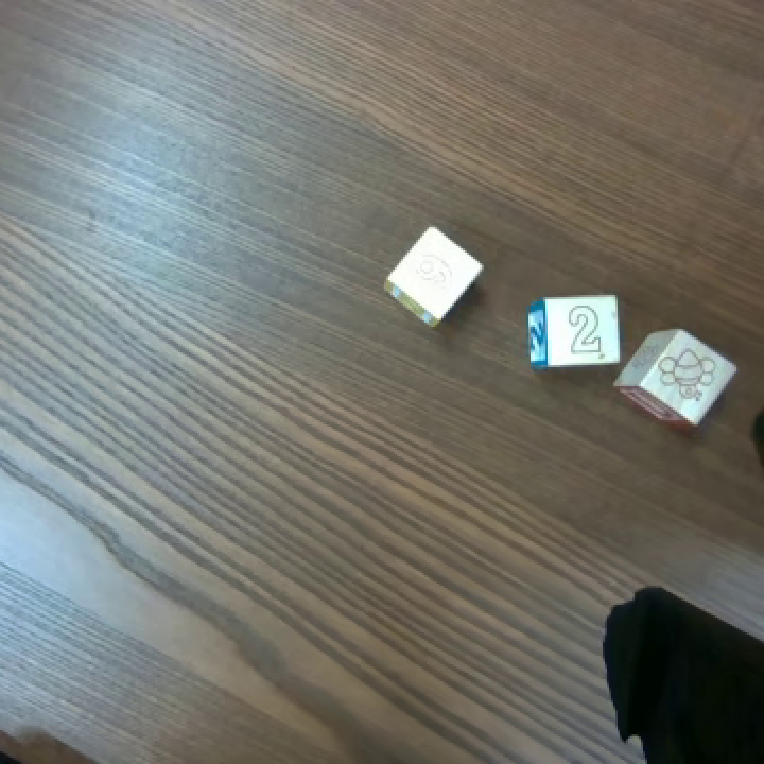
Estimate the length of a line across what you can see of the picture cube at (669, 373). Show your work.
Actual size ~ 3.6 cm
Edges: (637, 350), (711, 403)
Apparent size = sqrt((711 - 637)**2 + (403 - 350)**2) = 91 px
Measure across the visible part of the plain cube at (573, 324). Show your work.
Actual size ~ 2.9 cm
Edges: (572, 299), (575, 366)
Apparent size = sqrt((575 - 572)**2 + (366 - 299)**2) = 67 px
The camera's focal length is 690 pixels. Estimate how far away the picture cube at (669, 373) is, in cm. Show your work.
Depth = focal length * actual size / apparent size = 690 * 3.6 / 91 = 27.3 cm
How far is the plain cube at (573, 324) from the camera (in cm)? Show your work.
Depth = focal length * actual size / apparent size = 690 * 2.9 / 67 = 29.9 cm
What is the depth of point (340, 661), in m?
0.33
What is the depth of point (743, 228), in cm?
31.6
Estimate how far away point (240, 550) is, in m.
0.33
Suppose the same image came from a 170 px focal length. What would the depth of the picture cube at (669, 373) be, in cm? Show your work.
Depth = focal length * actual size / apparent size = 170 * 3.6 / 91 = 6.7 cm
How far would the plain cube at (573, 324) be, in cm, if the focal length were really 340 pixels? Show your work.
Depth = focal length * actual size / apparent size = 340 * 2.9 / 67 = 14.7 cm
